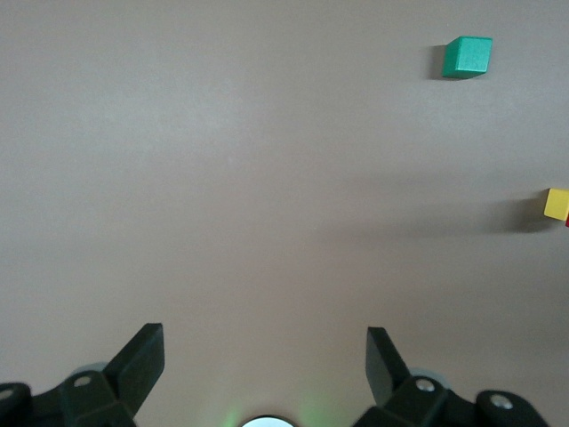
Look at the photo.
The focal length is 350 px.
Input: Relative to the camera, is the spot at pixel (x=452, y=395) farther off than the spot at pixel (x=170, y=294)? Write 1 for yes and 0 for no.
Output: 0
Input: I want to know how far the spot at pixel (x=171, y=292) is from the spot at pixel (x=220, y=116).
Output: Approximately 33.9 cm
Input: Estimate how far from the lens the spot at pixel (x=171, y=292) is.
Output: Approximately 65.3 cm
Input: how far away is the spot at pixel (x=220, y=116) from the camera in this shot
Output: Approximately 58.3 cm
Input: Depth of the spot at pixel (x=191, y=86) from the viewer?
Output: Approximately 57.3 cm
Input: Find the depth of the spot at pixel (x=115, y=126).
Output: Approximately 58.9 cm
Input: Is the spot at pixel (x=265, y=305) less than 200 cm out from the lens? Write 1 for yes and 0 for no.
Output: 1
